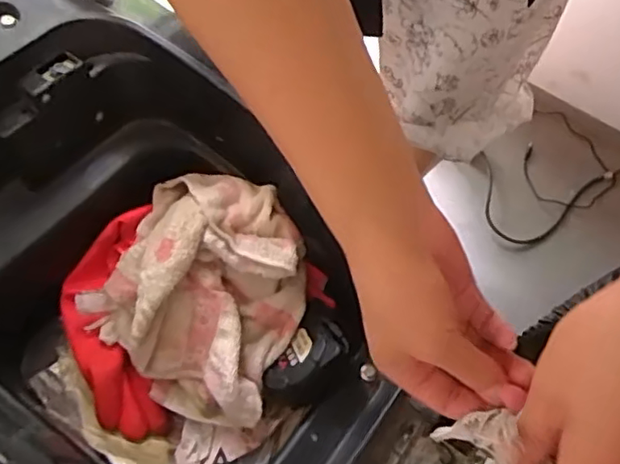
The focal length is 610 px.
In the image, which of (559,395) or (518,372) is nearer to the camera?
(559,395)

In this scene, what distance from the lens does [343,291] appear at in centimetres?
61.0

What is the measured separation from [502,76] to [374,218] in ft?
1.32

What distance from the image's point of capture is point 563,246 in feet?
3.49

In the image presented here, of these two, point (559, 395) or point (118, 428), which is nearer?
point (559, 395)

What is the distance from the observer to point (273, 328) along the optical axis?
56.5 centimetres

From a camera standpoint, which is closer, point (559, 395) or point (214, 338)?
point (559, 395)

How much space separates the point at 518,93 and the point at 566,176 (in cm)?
44.2

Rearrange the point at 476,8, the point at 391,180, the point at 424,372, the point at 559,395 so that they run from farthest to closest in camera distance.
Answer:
the point at 476,8
the point at 424,372
the point at 391,180
the point at 559,395

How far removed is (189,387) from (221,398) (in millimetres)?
41

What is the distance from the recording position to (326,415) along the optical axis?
54.7cm

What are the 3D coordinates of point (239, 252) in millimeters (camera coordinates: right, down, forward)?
(-60, 18, 539)

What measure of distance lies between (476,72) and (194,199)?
304 millimetres

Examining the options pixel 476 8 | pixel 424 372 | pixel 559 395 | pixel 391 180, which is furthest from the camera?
pixel 476 8

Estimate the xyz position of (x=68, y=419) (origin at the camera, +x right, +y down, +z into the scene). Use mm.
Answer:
(-212, 166, 569)

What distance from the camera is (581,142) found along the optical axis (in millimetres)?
1088

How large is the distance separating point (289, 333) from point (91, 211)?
21.4 cm

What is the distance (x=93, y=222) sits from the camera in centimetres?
58.9

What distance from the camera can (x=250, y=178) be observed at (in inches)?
23.35

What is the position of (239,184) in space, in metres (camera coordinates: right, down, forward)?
(-0.064, -0.043, 0.565)

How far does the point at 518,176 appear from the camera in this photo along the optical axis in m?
1.09

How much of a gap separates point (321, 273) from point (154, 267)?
0.16 m

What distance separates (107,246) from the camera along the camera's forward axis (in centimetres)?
59.7
